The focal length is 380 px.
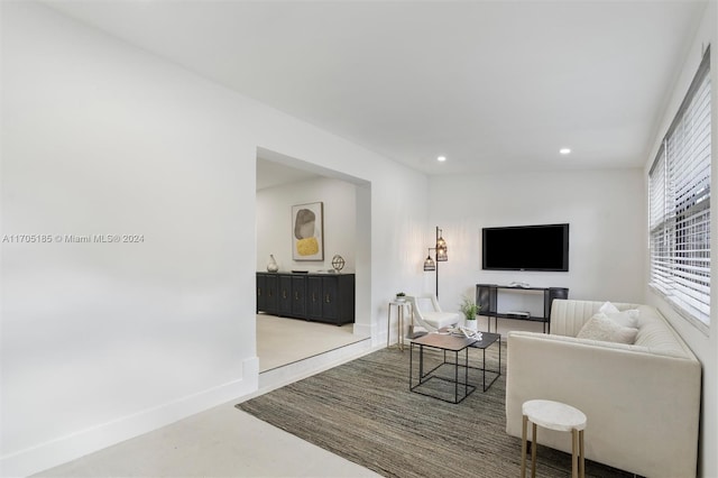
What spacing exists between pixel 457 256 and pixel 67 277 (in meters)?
5.32

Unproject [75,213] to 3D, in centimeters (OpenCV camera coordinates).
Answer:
(-174, -15, 231)

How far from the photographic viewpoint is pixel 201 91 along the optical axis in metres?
2.98

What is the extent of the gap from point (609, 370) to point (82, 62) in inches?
142

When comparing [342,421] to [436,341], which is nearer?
[342,421]

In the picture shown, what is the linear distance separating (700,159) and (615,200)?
3521 millimetres

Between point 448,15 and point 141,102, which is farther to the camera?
point 141,102

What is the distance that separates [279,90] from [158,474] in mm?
2835

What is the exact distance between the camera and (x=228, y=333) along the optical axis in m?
3.15

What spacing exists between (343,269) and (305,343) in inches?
82.5

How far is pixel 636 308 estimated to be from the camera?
394 cm

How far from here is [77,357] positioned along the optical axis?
7.53 ft

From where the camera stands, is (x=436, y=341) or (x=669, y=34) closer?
(x=669, y=34)

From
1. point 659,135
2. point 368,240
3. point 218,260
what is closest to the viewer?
point 218,260

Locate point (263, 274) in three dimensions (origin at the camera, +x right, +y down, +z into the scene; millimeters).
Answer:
(-1850, 682, 7258)

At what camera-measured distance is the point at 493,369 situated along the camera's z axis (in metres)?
4.11

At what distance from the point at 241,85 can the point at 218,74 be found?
0.22 m

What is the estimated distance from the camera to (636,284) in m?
5.18

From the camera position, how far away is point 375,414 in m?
2.95

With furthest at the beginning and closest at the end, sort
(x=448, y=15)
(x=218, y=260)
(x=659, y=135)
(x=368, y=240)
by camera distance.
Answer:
(x=368, y=240)
(x=659, y=135)
(x=218, y=260)
(x=448, y=15)

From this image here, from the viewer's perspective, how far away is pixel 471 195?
6.23 meters

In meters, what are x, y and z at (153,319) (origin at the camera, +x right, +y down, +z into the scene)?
(-1.45, 0.57, 2.66)

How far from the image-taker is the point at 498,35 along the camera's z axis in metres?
2.32
